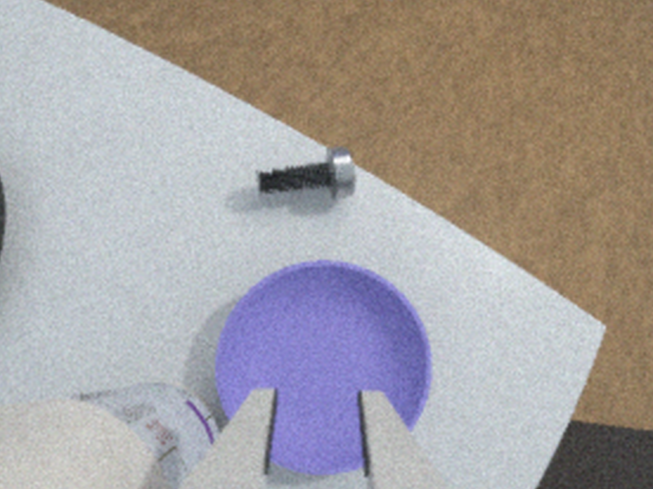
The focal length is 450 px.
What is the distance between the camera and the bolt located at <313, 175>? Report lengths in centimetres. Just the number. 25.1
Less than 200 centimeters from the camera: is that where point <263, 88> is? Yes.
Range to the bowl located at <322, 357>? Report lengths in centimetres. Just the number. 24.3
What's the distance between the bowl located at <322, 357> and the bolt located at <313, 175>? Report lengths in centimetres. Just the number. 10.3
Let me know the depth of point <22, 298>. Report lengths in centimetres. Just the number. 23.4
Estimate the true distance between point <247, 135> and point <8, 38>. Report lengths in centimetres. Just the number. 23.8
